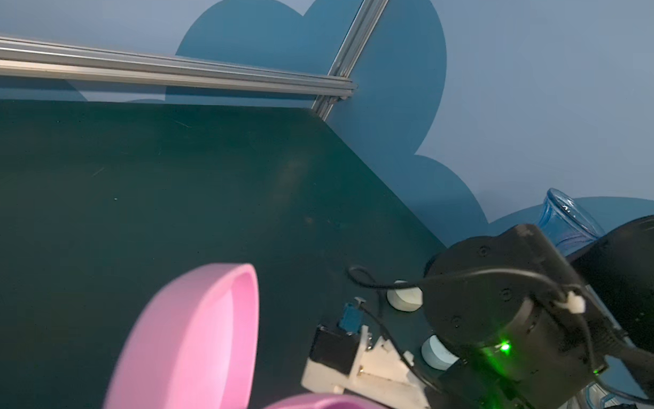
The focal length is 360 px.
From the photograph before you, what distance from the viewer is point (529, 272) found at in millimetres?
176

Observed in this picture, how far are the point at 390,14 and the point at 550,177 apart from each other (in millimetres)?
444

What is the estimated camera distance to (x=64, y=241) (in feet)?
1.16

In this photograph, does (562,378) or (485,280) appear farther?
(485,280)

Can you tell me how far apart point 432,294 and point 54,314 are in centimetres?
32.0

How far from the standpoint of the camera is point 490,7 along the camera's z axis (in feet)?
2.27

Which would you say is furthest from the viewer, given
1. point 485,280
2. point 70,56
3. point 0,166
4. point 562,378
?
point 70,56

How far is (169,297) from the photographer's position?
8.2cm

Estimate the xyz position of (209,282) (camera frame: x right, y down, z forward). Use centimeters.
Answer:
(-2.9, 1.9, 8.8)

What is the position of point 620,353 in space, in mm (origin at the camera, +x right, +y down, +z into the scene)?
(132, 63, 160)

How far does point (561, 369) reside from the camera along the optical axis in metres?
0.16

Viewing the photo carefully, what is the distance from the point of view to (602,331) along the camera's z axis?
16.0 cm

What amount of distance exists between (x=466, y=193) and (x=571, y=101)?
22.9 centimetres

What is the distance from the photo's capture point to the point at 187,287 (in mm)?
85

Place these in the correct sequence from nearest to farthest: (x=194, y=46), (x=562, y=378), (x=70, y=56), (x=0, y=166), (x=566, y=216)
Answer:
1. (x=562, y=378)
2. (x=0, y=166)
3. (x=70, y=56)
4. (x=566, y=216)
5. (x=194, y=46)

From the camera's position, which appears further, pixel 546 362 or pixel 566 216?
pixel 566 216

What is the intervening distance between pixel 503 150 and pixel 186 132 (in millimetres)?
585

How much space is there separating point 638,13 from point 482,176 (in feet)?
1.02

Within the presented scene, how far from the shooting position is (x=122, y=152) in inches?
18.97

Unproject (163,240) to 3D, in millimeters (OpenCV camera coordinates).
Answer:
(-194, 42, 416)

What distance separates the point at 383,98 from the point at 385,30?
0.421 ft

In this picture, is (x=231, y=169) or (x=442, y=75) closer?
(x=231, y=169)

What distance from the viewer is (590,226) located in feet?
1.81
